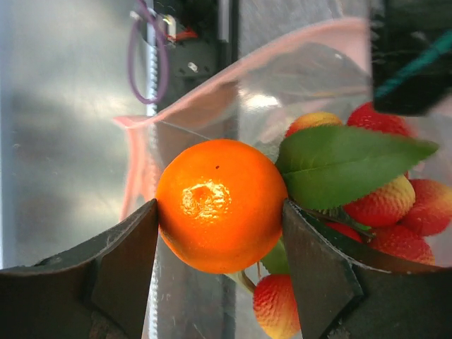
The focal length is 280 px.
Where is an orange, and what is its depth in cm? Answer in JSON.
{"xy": [222, 193], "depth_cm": 12.7}
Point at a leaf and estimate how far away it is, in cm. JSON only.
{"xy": [330, 165], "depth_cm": 12.7}
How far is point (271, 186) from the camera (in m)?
0.136
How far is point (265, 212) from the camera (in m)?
0.131
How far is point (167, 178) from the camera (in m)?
0.142
